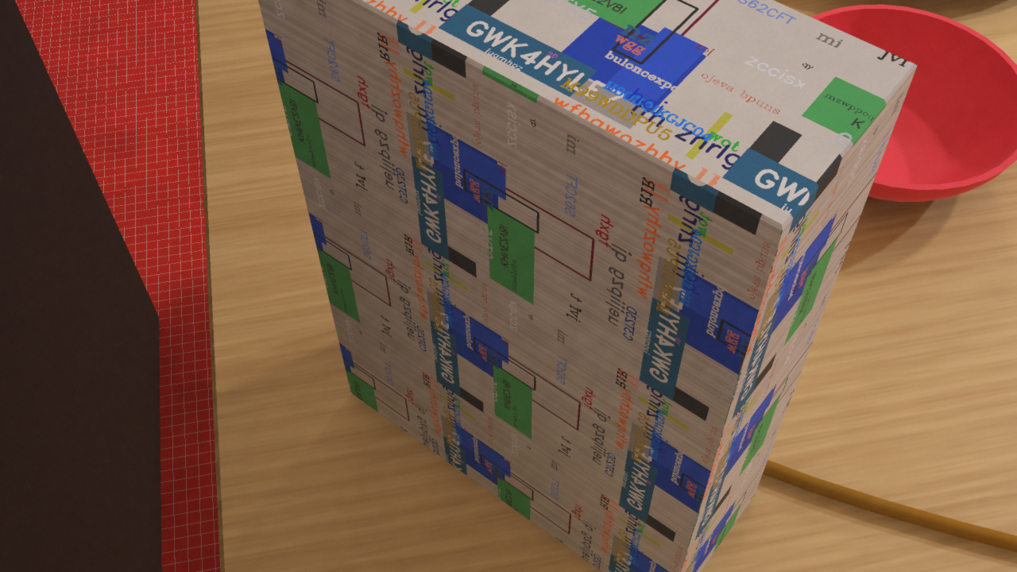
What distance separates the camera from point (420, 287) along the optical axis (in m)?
0.342

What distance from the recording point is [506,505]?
16.51 inches

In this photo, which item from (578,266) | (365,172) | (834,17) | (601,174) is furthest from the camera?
(834,17)

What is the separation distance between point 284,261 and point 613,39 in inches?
10.64

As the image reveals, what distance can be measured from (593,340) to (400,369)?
0.393ft

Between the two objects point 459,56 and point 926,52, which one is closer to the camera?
point 459,56

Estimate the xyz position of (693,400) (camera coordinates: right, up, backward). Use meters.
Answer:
(0.047, -0.029, -0.283)

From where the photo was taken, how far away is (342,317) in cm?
40.0

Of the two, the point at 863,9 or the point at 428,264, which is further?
the point at 863,9

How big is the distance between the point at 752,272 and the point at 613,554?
0.179 meters

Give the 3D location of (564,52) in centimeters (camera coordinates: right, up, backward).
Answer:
(1.3, 5.2, -25.0)

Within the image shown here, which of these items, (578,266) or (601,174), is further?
(578,266)

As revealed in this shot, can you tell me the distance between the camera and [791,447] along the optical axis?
17.04 inches

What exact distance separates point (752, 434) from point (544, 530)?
11.0 centimetres

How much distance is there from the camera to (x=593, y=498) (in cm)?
36.4

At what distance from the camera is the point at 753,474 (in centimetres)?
38.5

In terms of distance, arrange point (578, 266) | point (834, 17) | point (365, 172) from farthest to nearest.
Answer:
point (834, 17) > point (365, 172) > point (578, 266)

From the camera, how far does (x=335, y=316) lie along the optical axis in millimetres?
403

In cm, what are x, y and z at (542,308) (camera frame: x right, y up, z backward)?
(0.9, -0.6, -30.2)

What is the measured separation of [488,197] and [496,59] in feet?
0.143

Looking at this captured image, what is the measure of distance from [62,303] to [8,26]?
0.227m

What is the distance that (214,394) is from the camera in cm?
45.0

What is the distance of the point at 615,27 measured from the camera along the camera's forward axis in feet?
0.836
